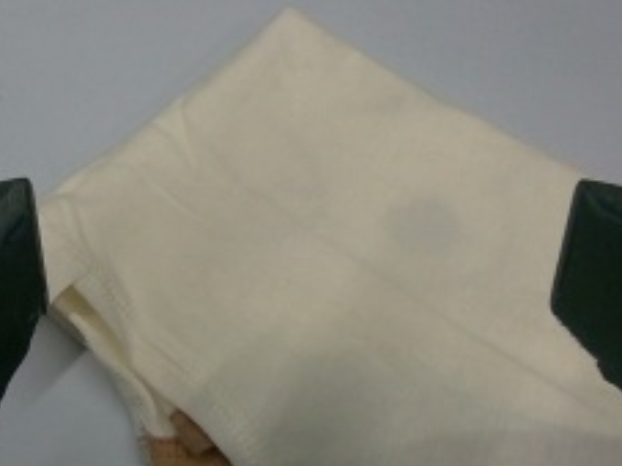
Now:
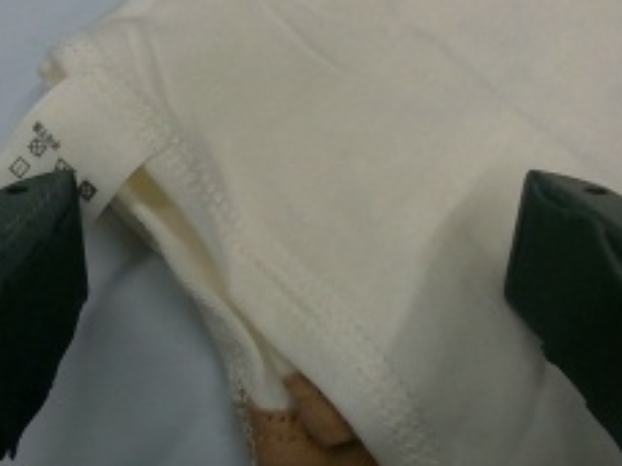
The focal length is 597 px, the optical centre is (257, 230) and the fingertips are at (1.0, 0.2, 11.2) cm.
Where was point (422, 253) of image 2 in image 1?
[257, 328]
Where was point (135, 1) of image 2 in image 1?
[66, 184]
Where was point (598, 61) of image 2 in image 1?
[369, 201]
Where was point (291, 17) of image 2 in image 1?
[169, 187]
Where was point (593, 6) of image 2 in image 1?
[364, 168]
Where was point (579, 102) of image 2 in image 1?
[358, 227]
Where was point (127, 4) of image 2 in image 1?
[61, 186]
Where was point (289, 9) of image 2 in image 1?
[167, 182]
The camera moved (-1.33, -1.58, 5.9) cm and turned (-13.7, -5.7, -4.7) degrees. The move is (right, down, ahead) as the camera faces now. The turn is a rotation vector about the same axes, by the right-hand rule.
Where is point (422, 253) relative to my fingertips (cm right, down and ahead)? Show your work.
Same point in image 1: (257, 328)
Lens distortion: small
Corrected for the turn = (257, 328) rotated by (13.7, 5.7, 4.7) degrees = (314, 187)
Parallax in x = 314 - 422 = -108 px
Pixels from centre = 314 - 257 = 57 px
Depth = (focal length × move right - pixels from centre × move ahead) / parallax = (597 × (-1.33) - 57 × 5.9) / (-108) = (-794.01 - 336.3) / (-108) = -1130.31 / (-108) = 10.5 cm
Right of the camera = (x - centre x) × depth / focal length = (422 - 257) × 10.5 / 597 = 2.9 cm
Down from the camera = (y - centre y) × depth / focal length = (253 - 230) × 10.5 / 597 = 0.4 cm
Offset = (right, down, depth) - fingertips = (2.9, 0.4, 10.5) - (1.0, 0.2, 11.2) = (1.9, 0.2, -0.7) cm
Between the fingers? yes
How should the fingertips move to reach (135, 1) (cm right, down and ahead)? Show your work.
Same point in image 1: (66, 184)
Lens distortion: small
Corrected for the turn = (66, 184) rotated by (13.7, 5.7, 4.7) degrees = (132, 24)
Parallax in y = 24 - 1 = 23 px
Pixels from centre = 24 - 230 = -206 px
Depth = (focal length × move down - pixels from centre × move ahead) / parallax = (597 × (-1.58) - (-206) × 5.9) / 23 = (-943.26 - (-1215.4)) / 23 = 272.14 / 23 = 11.8 cm
Right of the camera = (x - centre x) × depth / focal length = (135 - 257) × 11.8 / 597 = -2.4 cm
Down from the camera = (y - centre y) × depth / focal length = (1 - 230) × 11.8 / 597 = -4.5 cm
Offset = (right, down, depth) - fingertips = (-2.4, -4.5, 11.8) - (1.0, 0.2, 11.2) = (-3.4, -4.7, 0.6) cm
Between the fingers? no
